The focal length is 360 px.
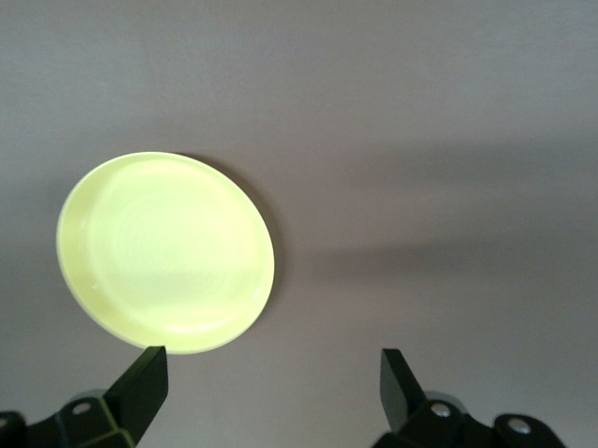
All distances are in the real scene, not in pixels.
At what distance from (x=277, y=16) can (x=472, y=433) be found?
0.895ft

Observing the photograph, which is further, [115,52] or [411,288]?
[411,288]

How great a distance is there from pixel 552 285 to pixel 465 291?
0.248 feet

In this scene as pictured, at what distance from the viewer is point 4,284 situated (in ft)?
1.112

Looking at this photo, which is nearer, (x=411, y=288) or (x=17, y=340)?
(x=411, y=288)

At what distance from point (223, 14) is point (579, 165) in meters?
0.297

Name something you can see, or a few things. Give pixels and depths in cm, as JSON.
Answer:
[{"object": "yellow plate", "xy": [167, 252], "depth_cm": 31.5}]

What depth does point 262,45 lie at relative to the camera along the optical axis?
0.268 metres

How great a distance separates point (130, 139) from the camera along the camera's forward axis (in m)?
0.294

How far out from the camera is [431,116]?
27.8cm

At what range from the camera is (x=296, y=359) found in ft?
1.143

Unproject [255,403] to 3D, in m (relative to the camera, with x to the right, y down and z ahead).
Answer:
(-0.044, 0.183, 0.366)

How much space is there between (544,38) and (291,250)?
248 mm

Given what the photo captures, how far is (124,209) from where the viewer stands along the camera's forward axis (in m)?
0.304

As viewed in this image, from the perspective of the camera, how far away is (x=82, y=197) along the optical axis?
29.6cm

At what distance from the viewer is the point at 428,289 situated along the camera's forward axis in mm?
320

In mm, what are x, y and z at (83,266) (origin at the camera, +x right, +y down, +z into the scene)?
(-189, 38, 317)

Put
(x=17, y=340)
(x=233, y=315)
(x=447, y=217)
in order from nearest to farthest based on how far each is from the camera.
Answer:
(x=447, y=217)
(x=233, y=315)
(x=17, y=340)
